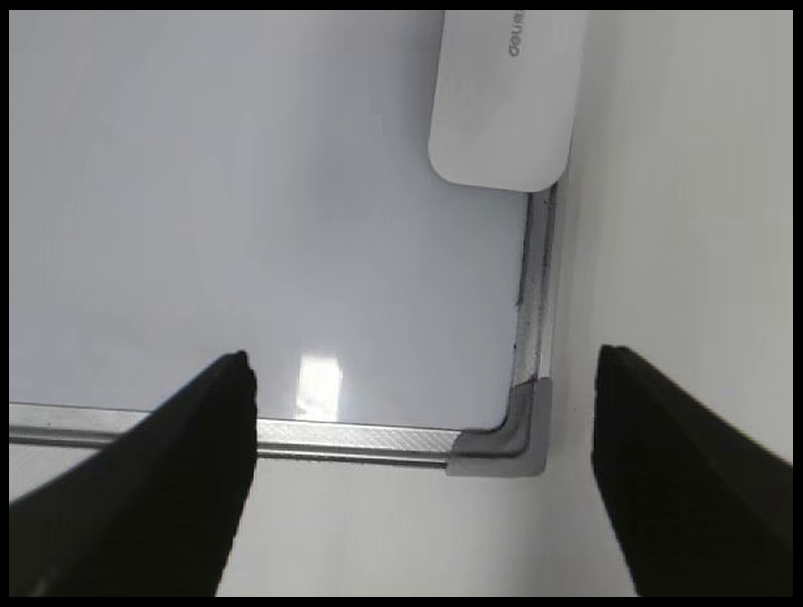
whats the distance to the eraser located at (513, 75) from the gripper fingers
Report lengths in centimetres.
20.1 cm.
